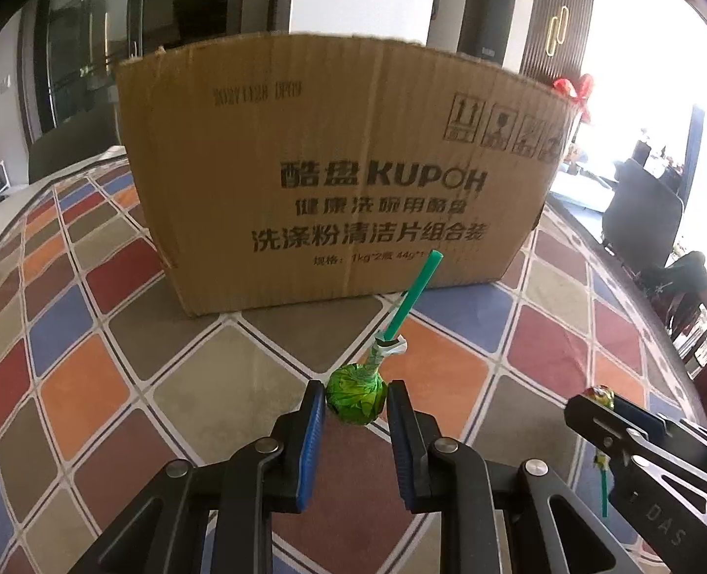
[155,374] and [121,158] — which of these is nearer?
[155,374]

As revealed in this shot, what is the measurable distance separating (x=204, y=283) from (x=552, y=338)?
0.233 metres

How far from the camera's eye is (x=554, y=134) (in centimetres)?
12.4

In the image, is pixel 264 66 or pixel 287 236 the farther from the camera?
pixel 287 236

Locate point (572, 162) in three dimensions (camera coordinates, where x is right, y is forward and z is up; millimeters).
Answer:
(1864, 1927, 1119)

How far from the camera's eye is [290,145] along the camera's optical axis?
4.34 inches

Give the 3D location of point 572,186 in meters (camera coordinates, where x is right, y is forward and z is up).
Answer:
(1.897, 2.019, 0.928)

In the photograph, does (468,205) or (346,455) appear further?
(468,205)

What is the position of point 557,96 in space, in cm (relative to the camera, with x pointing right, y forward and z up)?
(10.4, 10.6, 10.2)

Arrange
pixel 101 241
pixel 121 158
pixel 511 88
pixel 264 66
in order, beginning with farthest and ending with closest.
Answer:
pixel 121 158 → pixel 101 241 → pixel 511 88 → pixel 264 66

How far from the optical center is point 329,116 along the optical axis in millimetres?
105

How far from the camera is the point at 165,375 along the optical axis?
0.461 ft

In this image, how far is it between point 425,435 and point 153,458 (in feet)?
0.426

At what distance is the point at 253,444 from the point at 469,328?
0.504 feet

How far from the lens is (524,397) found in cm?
15.0

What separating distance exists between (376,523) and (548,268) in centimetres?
26.2

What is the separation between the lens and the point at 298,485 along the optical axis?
0.062 metres

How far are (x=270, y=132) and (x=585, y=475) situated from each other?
9.40 inches

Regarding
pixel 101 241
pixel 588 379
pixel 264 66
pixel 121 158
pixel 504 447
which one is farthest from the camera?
pixel 121 158

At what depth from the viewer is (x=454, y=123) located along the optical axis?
116 millimetres

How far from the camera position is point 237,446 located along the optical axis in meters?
0.120

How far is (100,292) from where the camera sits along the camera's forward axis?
0.583 ft

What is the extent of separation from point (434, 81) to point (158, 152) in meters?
0.114
